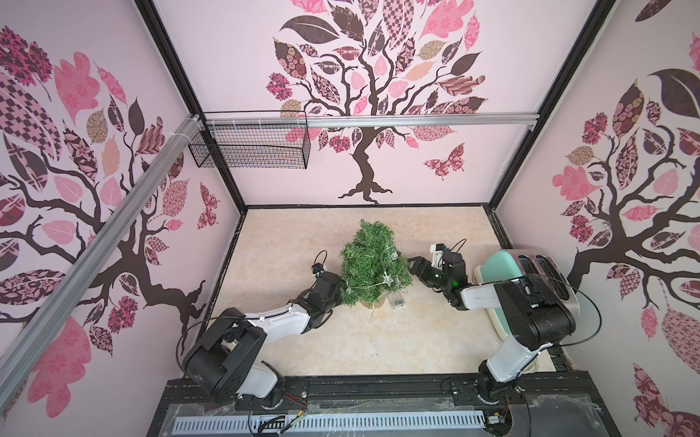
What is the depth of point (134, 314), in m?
0.671
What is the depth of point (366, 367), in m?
0.804
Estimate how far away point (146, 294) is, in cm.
70.0
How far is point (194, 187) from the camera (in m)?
0.876
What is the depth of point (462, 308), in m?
0.720
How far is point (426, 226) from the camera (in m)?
1.170
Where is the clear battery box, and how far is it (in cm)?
(397, 300), 93.0 cm
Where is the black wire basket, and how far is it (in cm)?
(287, 146), 81.7 cm
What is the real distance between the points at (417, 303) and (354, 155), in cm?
63.3
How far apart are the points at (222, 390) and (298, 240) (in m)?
0.721
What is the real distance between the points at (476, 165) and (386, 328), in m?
0.795
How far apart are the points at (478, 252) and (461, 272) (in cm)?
37.7
